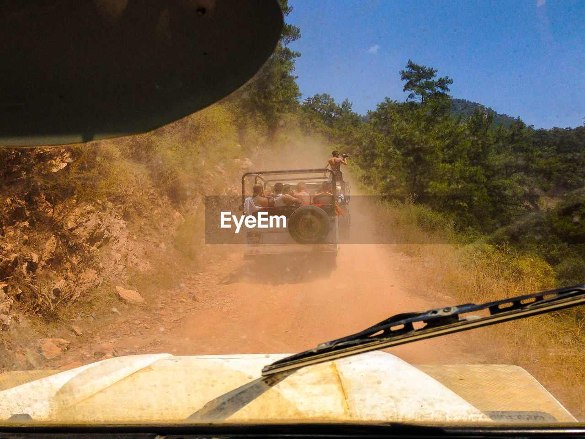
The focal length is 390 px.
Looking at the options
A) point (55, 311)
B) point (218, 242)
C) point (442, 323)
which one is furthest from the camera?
point (218, 242)

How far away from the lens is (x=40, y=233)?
5.44 meters

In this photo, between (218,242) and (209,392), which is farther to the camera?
(218,242)

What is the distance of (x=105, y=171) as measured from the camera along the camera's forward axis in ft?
23.4

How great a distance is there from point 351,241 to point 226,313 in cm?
575

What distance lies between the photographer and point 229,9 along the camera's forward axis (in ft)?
5.40

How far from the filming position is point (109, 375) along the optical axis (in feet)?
6.27

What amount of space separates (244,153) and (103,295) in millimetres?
12698

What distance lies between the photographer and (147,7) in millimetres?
1635

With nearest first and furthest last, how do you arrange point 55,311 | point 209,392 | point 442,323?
point 442,323, point 209,392, point 55,311

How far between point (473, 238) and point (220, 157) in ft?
30.6

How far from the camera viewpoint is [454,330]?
1390mm

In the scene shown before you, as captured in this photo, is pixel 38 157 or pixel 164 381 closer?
pixel 164 381

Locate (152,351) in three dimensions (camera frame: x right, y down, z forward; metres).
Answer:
(-1.72, 1.62, 4.83)

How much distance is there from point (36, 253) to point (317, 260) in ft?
17.4

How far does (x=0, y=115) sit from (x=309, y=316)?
4800 mm

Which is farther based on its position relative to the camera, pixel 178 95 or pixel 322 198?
pixel 322 198

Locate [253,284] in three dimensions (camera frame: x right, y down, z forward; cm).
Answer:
(-76, 127, 764)

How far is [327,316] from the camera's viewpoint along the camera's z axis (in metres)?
5.89

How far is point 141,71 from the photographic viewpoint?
1.91 m

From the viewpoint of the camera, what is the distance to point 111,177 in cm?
725

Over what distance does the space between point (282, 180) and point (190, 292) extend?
16.5 ft

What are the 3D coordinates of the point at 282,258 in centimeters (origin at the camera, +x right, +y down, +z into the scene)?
(-22, 84, 859)
